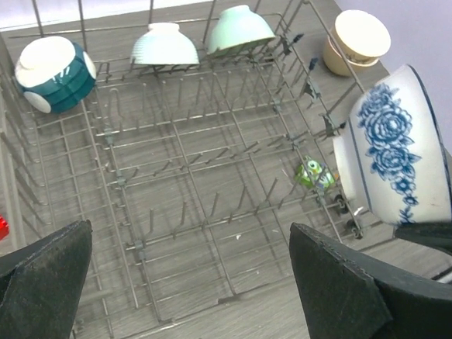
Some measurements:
Prompt: the blue-and-white bowl at x=390, y=155, width
Roughly is fine. Don't use digits.
Response: Three inches.

